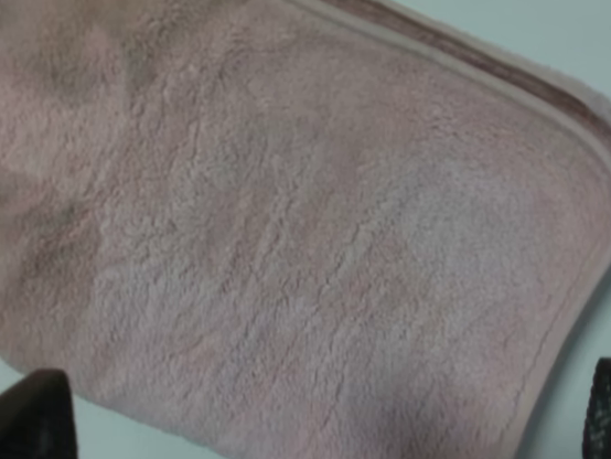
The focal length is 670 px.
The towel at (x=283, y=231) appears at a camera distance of 9.9in.
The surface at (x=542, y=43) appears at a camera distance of 9.8in.
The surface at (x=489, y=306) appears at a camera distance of 9.7in.
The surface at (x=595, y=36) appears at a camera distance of 9.8in.
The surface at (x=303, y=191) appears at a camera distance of 9.8in.
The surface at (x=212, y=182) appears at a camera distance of 9.9in.
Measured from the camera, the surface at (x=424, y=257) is 9.7in away.
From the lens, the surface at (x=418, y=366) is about 9.9in away.
